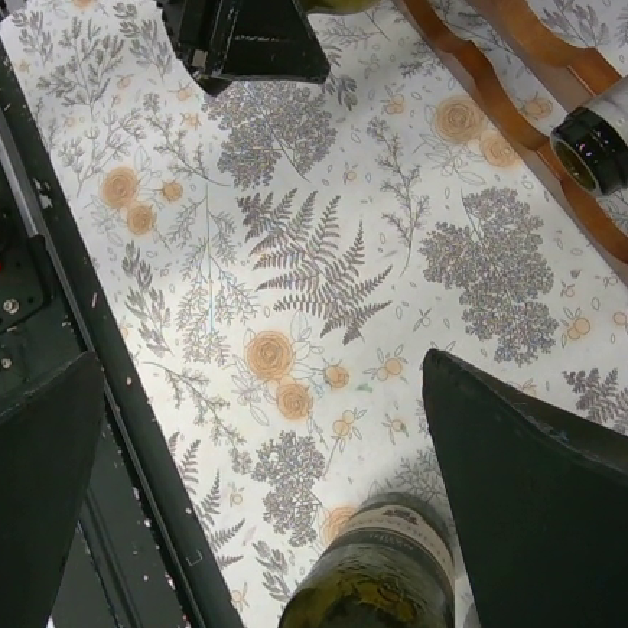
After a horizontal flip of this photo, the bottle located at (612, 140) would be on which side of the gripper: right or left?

Left.

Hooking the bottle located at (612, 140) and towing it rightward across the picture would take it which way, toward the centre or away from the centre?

Away from the centre.

